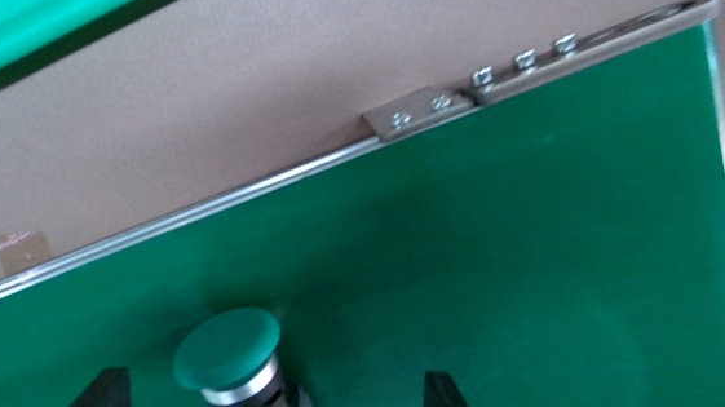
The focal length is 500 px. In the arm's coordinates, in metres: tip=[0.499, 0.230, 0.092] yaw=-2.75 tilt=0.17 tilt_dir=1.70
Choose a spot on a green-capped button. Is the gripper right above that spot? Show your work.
Green-capped button: at (229, 348)
Spot straight below the gripper: (289, 337)
Gap right in the picture ≈ -0.021 m
Gap up in the picture ≈ 0.002 m
Picture right, in the arm's axes = (cos(yaw), sin(yaw)) = (cos(-2.75), sin(-2.75)) = (-0.924, -0.382)
Picture up, in the arm's axes = (-sin(yaw), cos(yaw)) = (0.382, -0.924)
Move = gap right × picture right + gap up × picture up = -0.021 × (-0.924, -0.382) + 0.002 × (0.382, -0.924) = (0.020, 0.006) m
New position = tip + move = (0.499, 0.230) + (0.020, 0.006) = (0.519, 0.236) m
Distance to move = √(0.020² + 0.006²) = 0.021 m
Lined up (within 0.02 m)? 0.021 ≥ 0.02, so no
